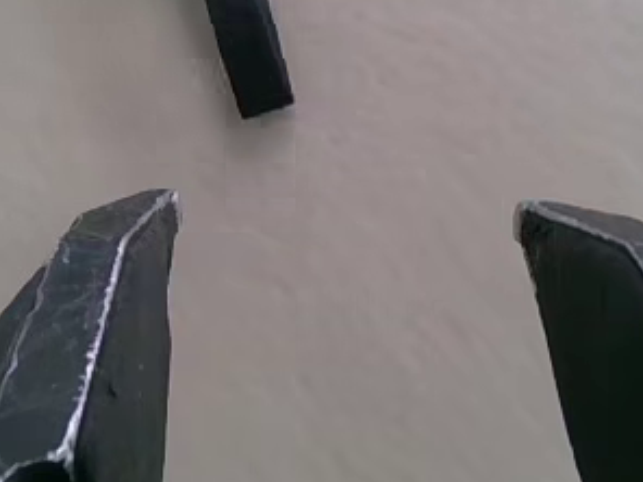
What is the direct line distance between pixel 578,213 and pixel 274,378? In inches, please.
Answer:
Roughly 2.5 inches in a straight line.
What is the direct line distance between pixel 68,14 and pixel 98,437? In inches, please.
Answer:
Roughly 4.5 inches in a straight line.
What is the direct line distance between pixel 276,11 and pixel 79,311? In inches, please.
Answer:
Roughly 3.9 inches in a straight line.
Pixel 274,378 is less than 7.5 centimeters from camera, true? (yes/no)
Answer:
no
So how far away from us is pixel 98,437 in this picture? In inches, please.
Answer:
I'd say 2.5 inches.
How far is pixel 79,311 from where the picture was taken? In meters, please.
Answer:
The camera is 0.069 meters from pixel 79,311.
